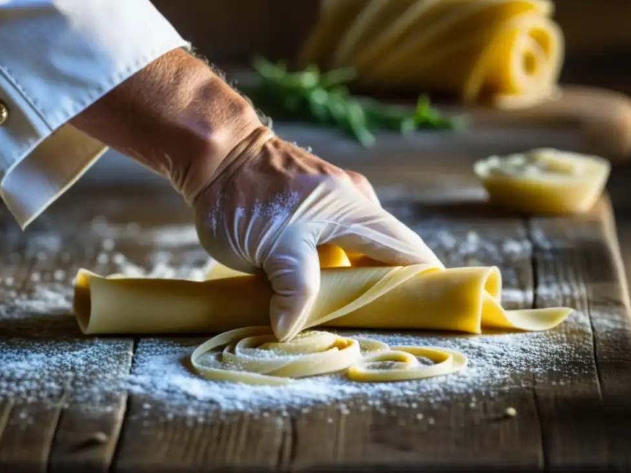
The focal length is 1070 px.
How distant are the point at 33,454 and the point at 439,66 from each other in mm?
2282

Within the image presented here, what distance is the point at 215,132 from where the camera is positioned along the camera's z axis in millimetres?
1519

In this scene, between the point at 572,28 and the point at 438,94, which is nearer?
the point at 438,94

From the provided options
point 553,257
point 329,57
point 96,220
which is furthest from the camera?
point 329,57

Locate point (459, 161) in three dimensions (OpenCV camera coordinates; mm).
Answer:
(383, -199, 2852)

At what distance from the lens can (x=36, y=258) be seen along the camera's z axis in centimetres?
205

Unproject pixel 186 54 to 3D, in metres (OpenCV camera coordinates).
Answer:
(-0.19, -0.27, 1.56)

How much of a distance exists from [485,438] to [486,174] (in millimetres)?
1211

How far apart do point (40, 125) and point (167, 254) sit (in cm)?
64

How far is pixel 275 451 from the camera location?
1.18 metres

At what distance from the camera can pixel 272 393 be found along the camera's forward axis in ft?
4.39

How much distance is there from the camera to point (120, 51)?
58.3 inches

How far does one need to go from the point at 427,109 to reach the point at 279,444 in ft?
6.07

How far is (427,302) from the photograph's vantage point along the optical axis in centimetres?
155

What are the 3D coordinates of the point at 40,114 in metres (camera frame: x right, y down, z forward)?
(-0.38, -0.17, 1.47)

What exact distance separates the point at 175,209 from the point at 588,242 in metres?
0.94

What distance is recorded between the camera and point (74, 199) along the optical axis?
2603 millimetres

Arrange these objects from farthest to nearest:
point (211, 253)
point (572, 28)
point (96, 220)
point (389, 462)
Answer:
point (572, 28)
point (96, 220)
point (211, 253)
point (389, 462)

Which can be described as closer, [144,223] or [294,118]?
[144,223]

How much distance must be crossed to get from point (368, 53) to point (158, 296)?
1.87 meters

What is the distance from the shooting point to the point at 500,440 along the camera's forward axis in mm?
1200

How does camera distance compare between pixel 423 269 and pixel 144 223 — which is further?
pixel 144 223

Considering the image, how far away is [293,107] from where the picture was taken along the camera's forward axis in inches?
116
